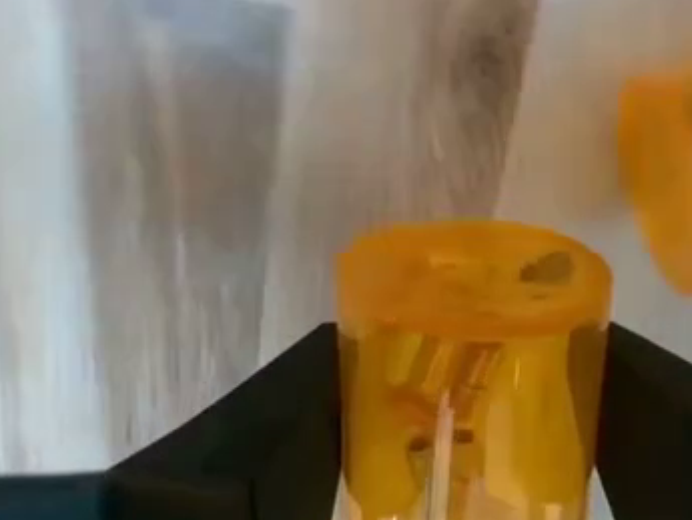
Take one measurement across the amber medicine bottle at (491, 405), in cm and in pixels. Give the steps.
Actual span ≈ 3.5 cm
Edge pixels: (343, 405), (595, 406)
Apparent span = √((595 - 343)² + (406 - 405)²) = 252 px
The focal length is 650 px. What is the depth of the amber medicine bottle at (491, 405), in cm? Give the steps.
Distance from the camera = focal length · actual span / apparent span = 650 · 3.5 / 252 = 9.0 cm
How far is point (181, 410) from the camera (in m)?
0.145
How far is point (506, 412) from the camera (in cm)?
8.4
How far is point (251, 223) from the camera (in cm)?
13.0
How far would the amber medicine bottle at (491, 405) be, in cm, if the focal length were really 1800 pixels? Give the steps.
Distance from the camera = focal length · actual span / apparent span = 1800 · 3.5 / 252 = 25.0 cm
